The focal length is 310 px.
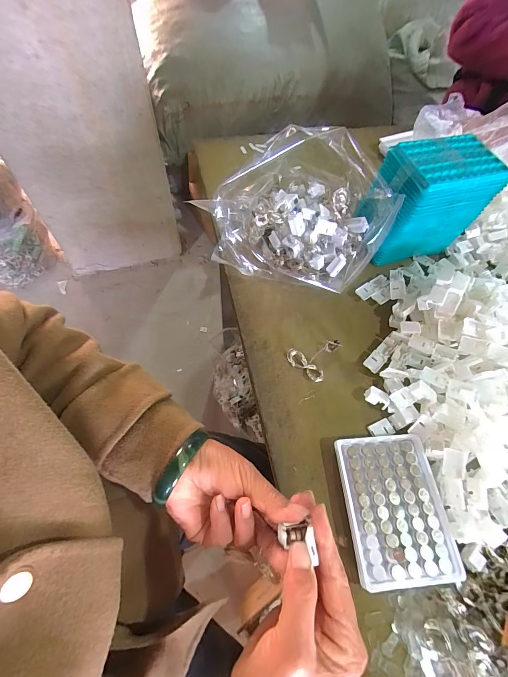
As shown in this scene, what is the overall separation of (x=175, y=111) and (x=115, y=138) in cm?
34.8

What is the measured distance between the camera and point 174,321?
1213 mm

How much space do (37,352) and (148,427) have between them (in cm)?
11.9

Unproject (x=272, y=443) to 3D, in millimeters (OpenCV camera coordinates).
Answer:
(20, 116, 344)

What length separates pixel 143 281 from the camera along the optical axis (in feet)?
4.18

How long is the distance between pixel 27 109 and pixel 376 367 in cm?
98.6

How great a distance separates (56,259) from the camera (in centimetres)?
120.7

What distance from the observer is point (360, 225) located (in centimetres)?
43.5

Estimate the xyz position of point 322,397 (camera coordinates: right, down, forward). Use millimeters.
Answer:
(81, 70, 371)

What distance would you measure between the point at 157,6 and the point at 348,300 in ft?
3.82

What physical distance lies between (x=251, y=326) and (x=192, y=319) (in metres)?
0.83

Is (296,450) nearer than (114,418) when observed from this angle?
No

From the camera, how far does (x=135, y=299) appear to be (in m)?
1.24

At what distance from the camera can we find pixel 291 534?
0.774ft

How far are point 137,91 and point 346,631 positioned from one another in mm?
1057

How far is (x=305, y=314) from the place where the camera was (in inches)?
16.68

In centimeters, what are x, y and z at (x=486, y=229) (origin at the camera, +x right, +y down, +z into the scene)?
(34.7, -16.3, 46.5)

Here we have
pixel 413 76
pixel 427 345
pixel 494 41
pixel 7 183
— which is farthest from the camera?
pixel 413 76

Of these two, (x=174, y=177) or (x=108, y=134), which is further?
(x=174, y=177)

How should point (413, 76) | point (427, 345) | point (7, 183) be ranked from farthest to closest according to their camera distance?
point (413, 76) → point (7, 183) → point (427, 345)

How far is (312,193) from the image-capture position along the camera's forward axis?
45.2cm

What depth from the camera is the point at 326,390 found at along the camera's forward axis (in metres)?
0.38

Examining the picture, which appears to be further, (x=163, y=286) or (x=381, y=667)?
(x=163, y=286)
